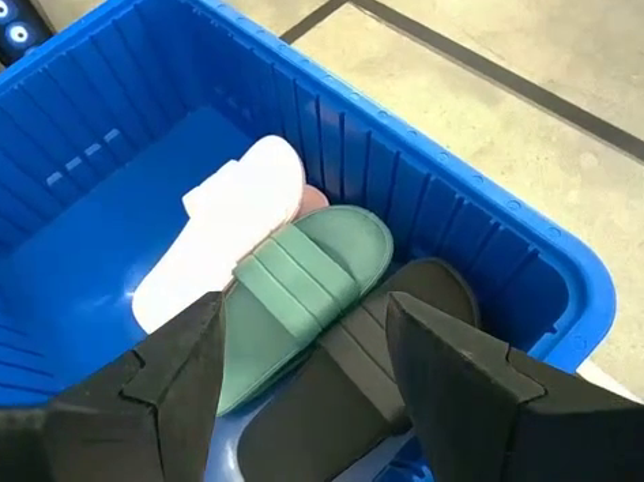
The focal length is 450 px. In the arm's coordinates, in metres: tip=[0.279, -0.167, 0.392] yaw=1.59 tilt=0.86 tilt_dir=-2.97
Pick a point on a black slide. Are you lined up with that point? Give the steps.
Black slide: pixel (335, 413)
Spot straight below the gripper: (348, 421)
Offset right in the picture ≈ -0.010 m
Offset up in the picture ≈ 0.007 m
Picture right, in the arm's axes = (cos(yaw), sin(yaw)) = (cos(1.59), sin(1.59)) = (-0.019, 1.000)
Picture up, in the arm's axes = (-sin(yaw), cos(yaw)) = (-1.000, -0.019)
Move = offset right * picture right + offset up * picture up = -0.010 * (-0.019, 1.000) + 0.007 * (-1.000, -0.019) = (-0.007, -0.010) m
Goal = tip + move = (0.279, -0.167) + (-0.007, -0.010) = (0.272, -0.177) m
Distance to move = sqrt((-0.007)^2 + (-0.010)^2) = 0.012 m
Lined up (within 0.02 m)? 0.012 < 0.02, so yes
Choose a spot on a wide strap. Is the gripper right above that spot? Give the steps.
Wide strap: pixel (305, 289)
Spot straight below the gripper: (348, 421)
Offset right in the picture ≈ -0.029 m
Offset up in the picture ≈ 0.105 m
Picture right, in the arm's axes = (cos(yaw), sin(yaw)) = (cos(1.59), sin(1.59)) = (-0.019, 1.000)
Picture up, in the arm's axes = (-sin(yaw), cos(yaw)) = (-1.000, -0.019)
Move = offset right * picture right + offset up * picture up = -0.029 * (-0.019, 1.000) + 0.105 * (-1.000, -0.019) = (-0.104, -0.031) m
Goal = tip + move = (0.279, -0.167) + (-0.104, -0.031) = (0.175, -0.198) m
Distance to move = sqrt((-0.104)^2 + (-0.031)^2) = 0.109 m
Lined up (within 0.02 m)? 0.109 >= 0.02, so no
